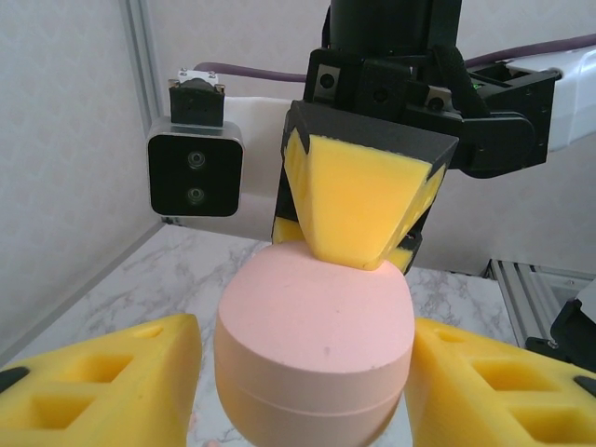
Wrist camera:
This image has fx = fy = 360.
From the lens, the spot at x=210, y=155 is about 16.0 centimeters away.
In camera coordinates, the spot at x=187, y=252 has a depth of 73.9 centimeters.
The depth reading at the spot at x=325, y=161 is 9.8 centimeters.
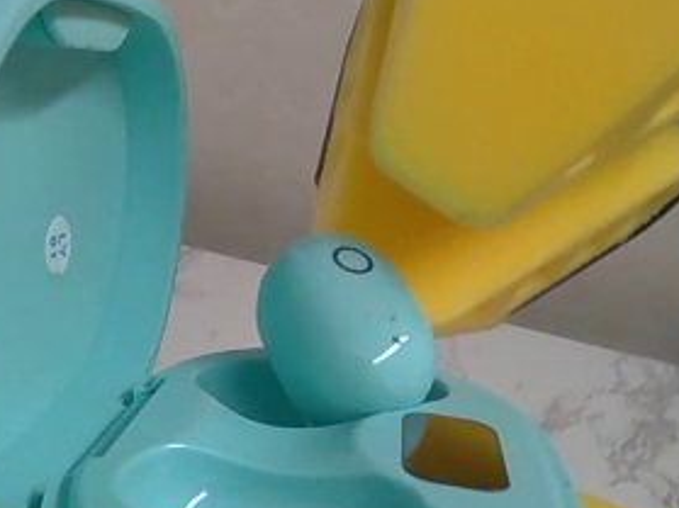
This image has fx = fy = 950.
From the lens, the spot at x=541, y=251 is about 11.2 centimeters away.
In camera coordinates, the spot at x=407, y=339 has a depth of 8.7 centimeters.
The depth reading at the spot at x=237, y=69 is 74.6 centimeters.
